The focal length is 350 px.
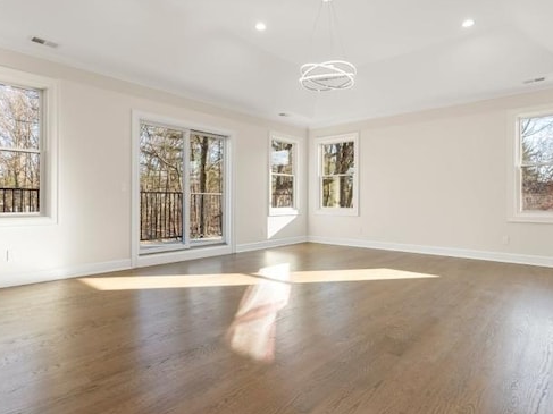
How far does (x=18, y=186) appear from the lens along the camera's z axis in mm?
4268

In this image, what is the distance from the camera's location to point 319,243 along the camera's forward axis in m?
8.07

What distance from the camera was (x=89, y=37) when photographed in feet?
13.4

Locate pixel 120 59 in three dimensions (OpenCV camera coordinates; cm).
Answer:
(-207, -196, 459)

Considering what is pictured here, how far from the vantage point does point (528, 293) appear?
3898 millimetres

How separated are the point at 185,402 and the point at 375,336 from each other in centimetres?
149

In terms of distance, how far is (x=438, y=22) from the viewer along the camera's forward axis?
14.4ft

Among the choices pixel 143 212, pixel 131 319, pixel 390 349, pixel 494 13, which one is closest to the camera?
pixel 390 349

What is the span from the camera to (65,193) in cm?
453

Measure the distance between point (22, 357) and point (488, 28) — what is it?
19.7 feet

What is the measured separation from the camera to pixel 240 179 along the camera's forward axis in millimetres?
6793

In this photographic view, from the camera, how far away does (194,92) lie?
229 inches

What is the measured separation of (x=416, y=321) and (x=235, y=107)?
5.00 metres

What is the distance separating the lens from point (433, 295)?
3.81m

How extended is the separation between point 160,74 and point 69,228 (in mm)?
2498

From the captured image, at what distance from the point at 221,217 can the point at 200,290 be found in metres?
2.90

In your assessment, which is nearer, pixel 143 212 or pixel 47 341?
pixel 47 341

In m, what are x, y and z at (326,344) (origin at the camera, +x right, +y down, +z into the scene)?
(0.35, 0.97, 2.53)

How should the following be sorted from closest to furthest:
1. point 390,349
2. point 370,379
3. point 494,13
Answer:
point 370,379 < point 390,349 < point 494,13

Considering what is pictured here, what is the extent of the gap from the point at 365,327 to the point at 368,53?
4.28 metres

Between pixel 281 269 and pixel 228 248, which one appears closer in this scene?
pixel 281 269

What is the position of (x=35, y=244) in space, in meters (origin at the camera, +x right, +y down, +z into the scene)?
(-2.94, 0.45, 4.29)
